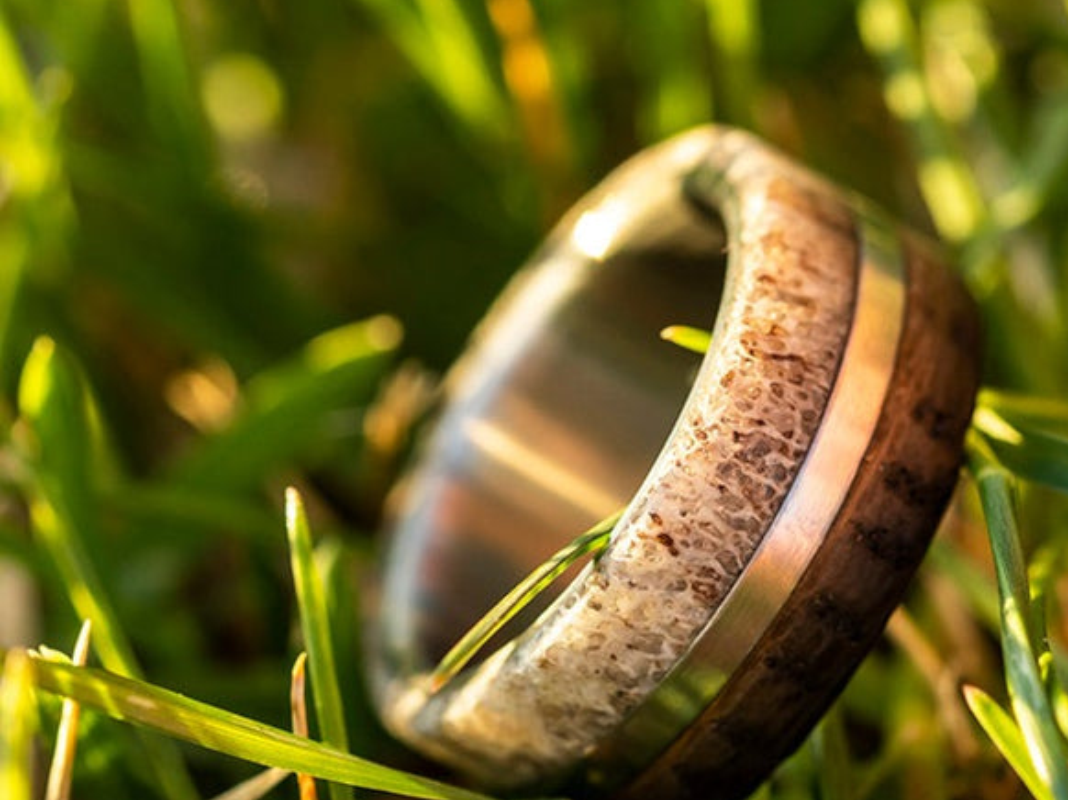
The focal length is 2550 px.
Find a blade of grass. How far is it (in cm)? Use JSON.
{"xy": [151, 755], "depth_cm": 9.1}
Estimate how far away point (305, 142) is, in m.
0.129
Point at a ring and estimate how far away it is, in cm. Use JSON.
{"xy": [689, 479], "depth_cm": 8.0}
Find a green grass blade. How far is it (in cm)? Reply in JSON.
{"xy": [334, 742], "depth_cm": 8.1}
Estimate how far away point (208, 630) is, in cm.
11.3
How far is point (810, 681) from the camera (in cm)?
8.3
